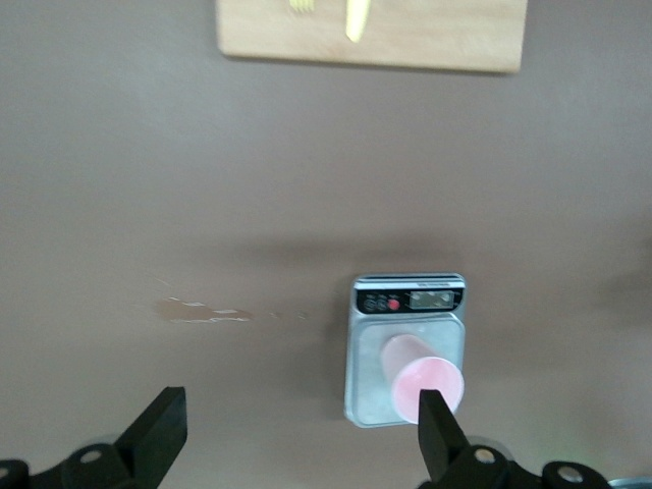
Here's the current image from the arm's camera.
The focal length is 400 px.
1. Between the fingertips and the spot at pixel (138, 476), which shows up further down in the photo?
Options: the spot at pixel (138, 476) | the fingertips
the spot at pixel (138, 476)
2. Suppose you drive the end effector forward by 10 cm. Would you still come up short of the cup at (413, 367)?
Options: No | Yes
Yes
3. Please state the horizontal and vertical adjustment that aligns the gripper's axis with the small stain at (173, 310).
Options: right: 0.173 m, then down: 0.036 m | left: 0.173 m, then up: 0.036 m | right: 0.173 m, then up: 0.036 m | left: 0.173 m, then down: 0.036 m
left: 0.173 m, then down: 0.036 m
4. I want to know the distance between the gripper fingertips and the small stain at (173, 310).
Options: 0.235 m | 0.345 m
0.345 m
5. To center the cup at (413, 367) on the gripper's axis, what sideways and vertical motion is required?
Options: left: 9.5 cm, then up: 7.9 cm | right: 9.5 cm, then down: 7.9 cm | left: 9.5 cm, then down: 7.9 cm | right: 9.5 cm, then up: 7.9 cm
right: 9.5 cm, then down: 7.9 cm
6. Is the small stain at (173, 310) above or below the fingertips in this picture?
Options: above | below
above
